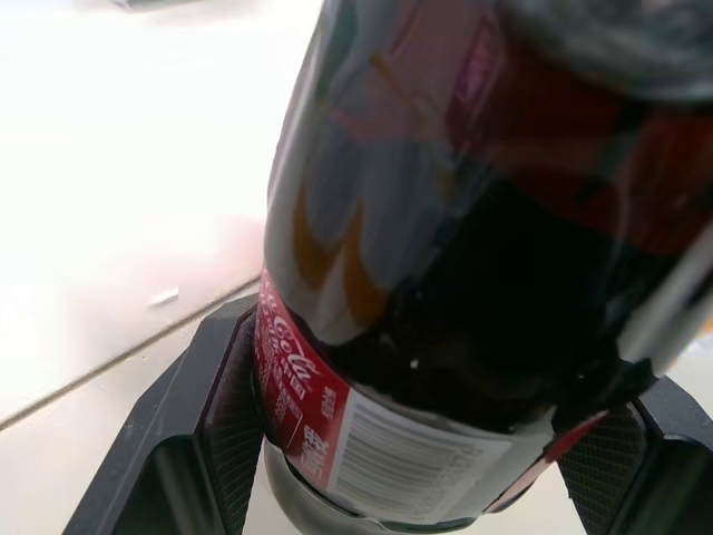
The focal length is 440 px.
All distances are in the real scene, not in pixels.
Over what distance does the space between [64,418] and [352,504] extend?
10.6 cm

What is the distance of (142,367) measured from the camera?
141mm

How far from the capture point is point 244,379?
0.070 metres

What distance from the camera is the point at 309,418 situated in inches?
2.35

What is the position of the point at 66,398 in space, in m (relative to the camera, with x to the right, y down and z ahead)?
(-0.088, 0.039, 0.132)

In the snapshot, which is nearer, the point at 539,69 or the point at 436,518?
the point at 539,69

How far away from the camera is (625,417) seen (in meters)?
0.064

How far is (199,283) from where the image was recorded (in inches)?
6.38

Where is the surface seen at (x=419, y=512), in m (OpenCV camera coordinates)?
(0.009, 0.036, 0.064)

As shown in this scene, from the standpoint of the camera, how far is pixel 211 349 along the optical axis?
2.70 inches

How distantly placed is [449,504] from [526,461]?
1.3 centimetres

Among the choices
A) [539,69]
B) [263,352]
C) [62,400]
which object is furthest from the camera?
[62,400]

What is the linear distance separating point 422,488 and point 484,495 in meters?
0.010

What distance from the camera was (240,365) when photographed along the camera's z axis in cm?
6.9

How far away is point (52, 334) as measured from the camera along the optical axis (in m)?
0.142

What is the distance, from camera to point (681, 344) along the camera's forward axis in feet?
0.200

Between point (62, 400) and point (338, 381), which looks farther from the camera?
point (62, 400)

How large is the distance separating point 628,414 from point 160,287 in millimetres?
147

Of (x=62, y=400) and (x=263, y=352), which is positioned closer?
(x=263, y=352)

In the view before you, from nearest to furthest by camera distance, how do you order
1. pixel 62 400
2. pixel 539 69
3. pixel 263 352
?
1. pixel 539 69
2. pixel 263 352
3. pixel 62 400

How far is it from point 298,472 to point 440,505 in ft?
0.073

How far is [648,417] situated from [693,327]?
1.4cm

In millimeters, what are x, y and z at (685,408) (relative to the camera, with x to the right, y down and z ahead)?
(46, 19, 61)
